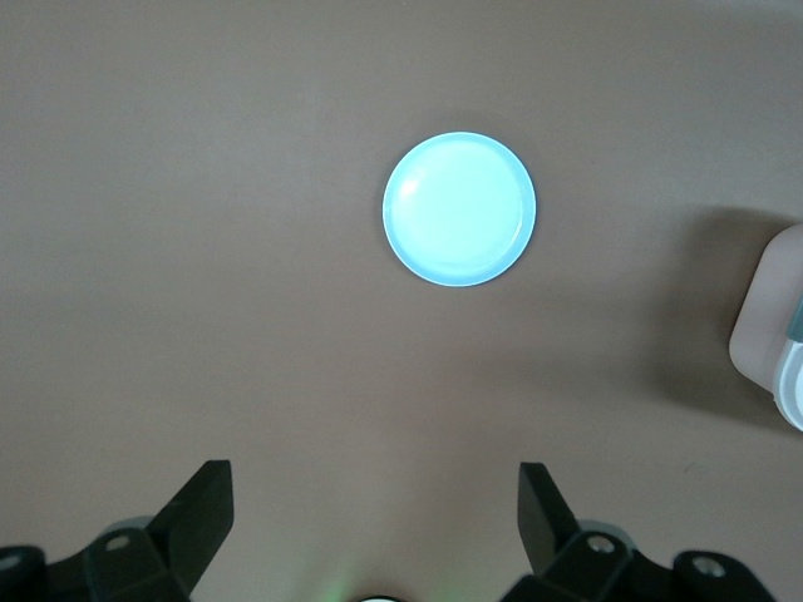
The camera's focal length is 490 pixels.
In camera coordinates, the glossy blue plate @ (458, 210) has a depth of 60.3 cm.
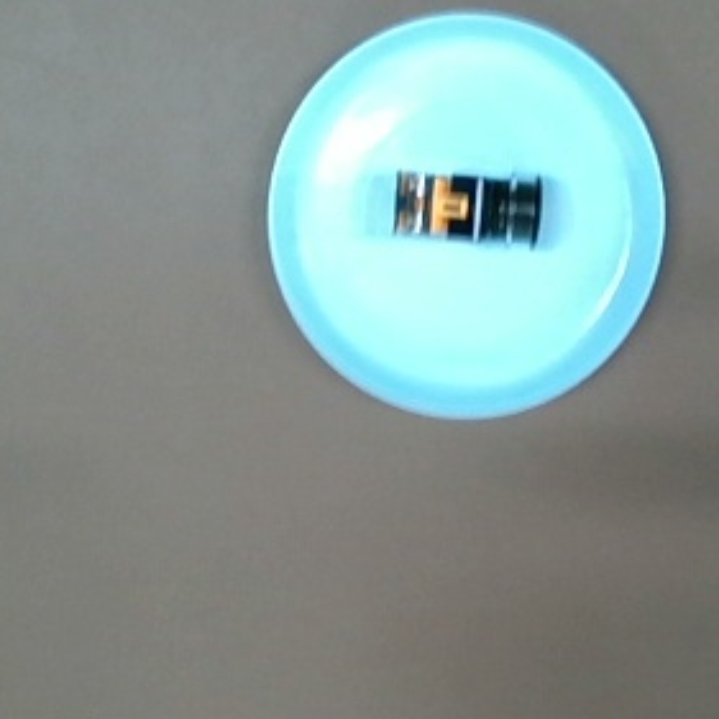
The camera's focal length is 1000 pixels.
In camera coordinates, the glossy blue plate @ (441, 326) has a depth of 48.6 cm.
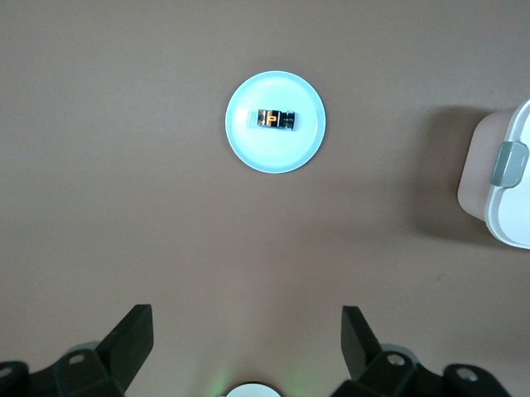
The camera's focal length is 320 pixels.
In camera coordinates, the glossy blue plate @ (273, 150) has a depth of 61.5 cm.
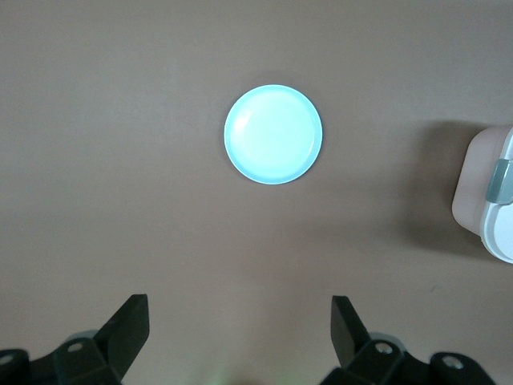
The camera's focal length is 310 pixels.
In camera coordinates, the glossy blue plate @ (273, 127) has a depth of 59.6 cm.
